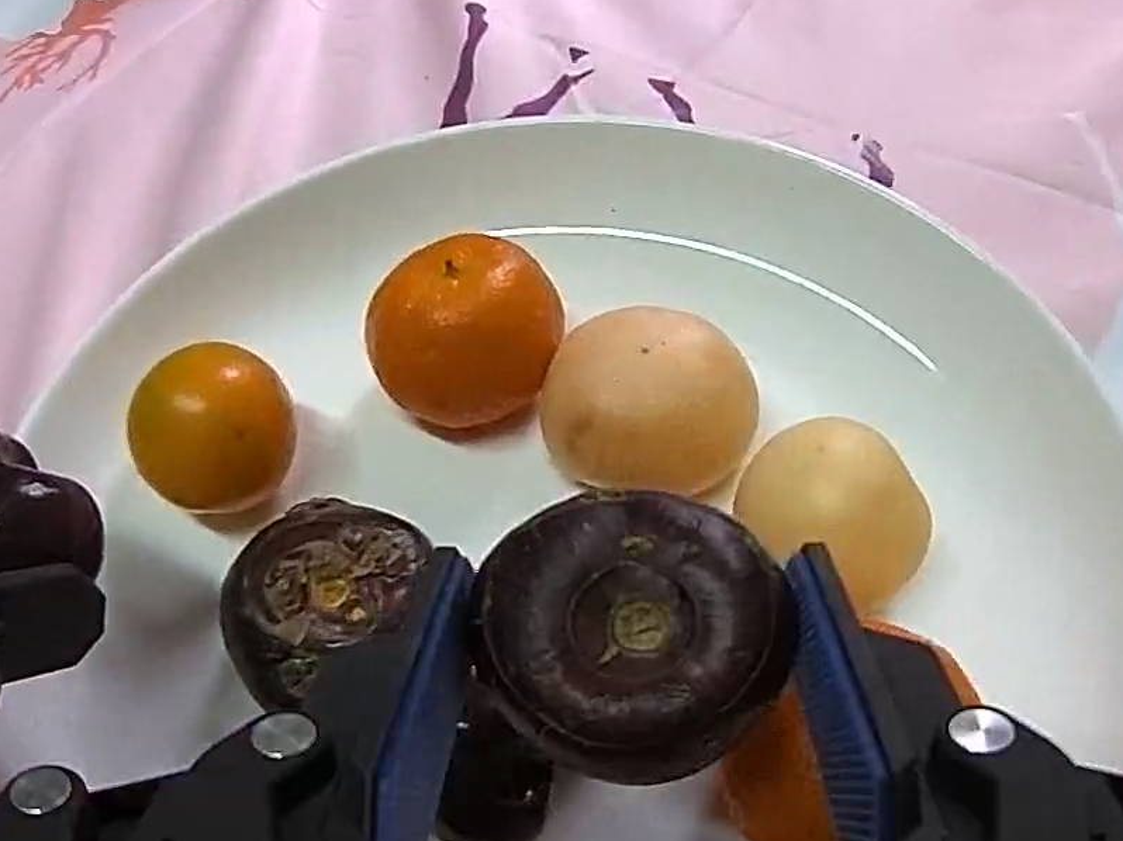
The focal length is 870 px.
- Depth to the brown chestnut near (635, 622), please.
A: 106 mm
B: 288 mm
C: 475 mm
D: 175 mm
- A
- Tell me the width of the brown chestnut near (635, 622) in the real world.
A: 71 mm
B: 41 mm
- B
